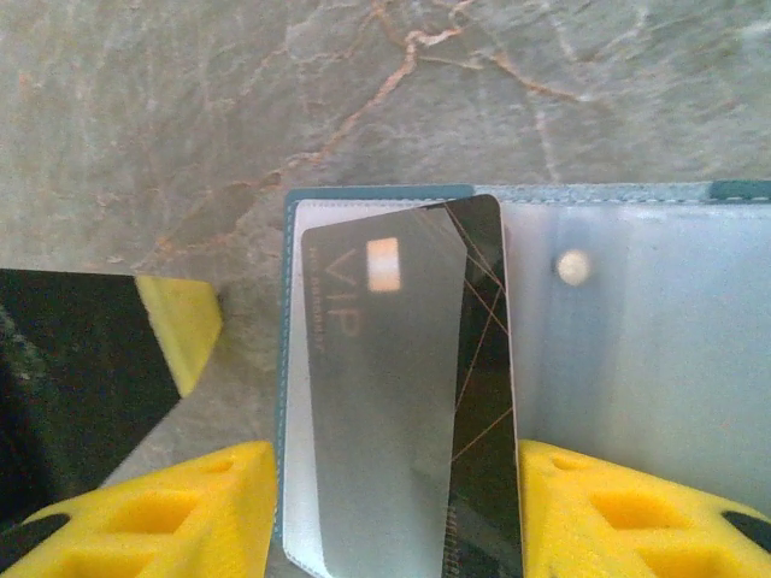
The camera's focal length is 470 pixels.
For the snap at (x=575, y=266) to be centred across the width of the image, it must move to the left.
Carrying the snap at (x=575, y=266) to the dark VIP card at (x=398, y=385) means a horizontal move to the left in the frame.
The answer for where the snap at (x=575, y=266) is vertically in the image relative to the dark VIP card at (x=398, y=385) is up.
